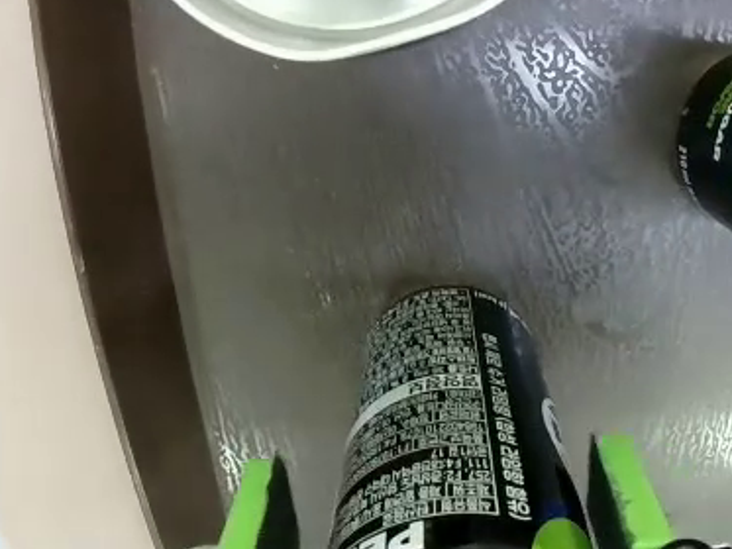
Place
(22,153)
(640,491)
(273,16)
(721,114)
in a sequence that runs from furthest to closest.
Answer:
(22,153) → (721,114) → (640,491) → (273,16)

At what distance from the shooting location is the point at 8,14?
0.611 feet

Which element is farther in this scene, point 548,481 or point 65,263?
point 65,263

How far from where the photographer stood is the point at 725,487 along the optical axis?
23.4 cm

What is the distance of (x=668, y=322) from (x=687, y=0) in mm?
99

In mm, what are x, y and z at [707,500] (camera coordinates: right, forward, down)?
(128, 237, 85)

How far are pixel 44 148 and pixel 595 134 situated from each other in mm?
164

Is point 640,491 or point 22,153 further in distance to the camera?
point 22,153

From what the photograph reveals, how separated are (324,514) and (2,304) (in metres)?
0.136

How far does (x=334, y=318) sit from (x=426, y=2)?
0.150 meters

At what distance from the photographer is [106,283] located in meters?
0.195

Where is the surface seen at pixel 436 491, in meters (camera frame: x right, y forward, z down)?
(0.012, 0.115, 0.036)

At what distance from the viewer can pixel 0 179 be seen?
205 millimetres

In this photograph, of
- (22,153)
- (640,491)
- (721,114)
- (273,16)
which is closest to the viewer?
(273,16)

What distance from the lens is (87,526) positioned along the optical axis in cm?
25.7

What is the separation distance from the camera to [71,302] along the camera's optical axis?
8.67 inches

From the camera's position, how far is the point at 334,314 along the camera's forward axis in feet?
0.706

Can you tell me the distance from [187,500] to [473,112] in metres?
0.158

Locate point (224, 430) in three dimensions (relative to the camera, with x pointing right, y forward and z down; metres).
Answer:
(-0.048, 0.233, 0.053)

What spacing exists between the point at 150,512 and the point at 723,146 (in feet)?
0.665

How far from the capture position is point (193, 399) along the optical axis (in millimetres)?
227

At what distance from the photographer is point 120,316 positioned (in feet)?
0.658

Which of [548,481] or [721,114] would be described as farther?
[721,114]
